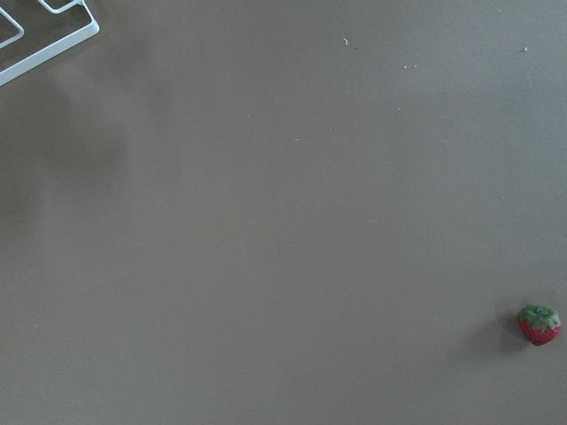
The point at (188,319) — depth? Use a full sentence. The range from the camera to the point at (188,319) is 0.354 m.
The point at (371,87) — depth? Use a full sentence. The range from the camera to the point at (371,87) is 0.384 m.
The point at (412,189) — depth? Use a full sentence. The range from the camera to the point at (412,189) is 0.377 m.
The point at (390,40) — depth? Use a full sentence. The range from the camera to the point at (390,40) is 0.390 m.
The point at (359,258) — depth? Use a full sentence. The range from the camera to the point at (359,258) is 0.368 m.
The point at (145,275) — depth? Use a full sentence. The range from the camera to the point at (145,275) is 0.355 m.
